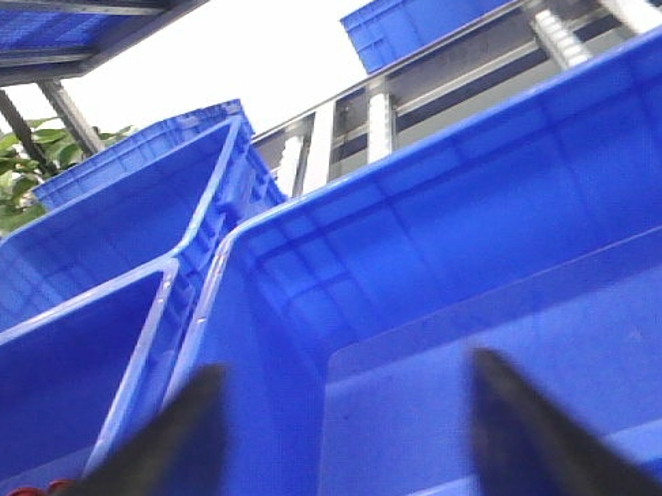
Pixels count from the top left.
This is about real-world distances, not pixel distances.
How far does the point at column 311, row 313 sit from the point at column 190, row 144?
38.0 cm.
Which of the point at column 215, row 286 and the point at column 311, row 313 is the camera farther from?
The point at column 311, row 313.
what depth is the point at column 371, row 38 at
152.0 cm.
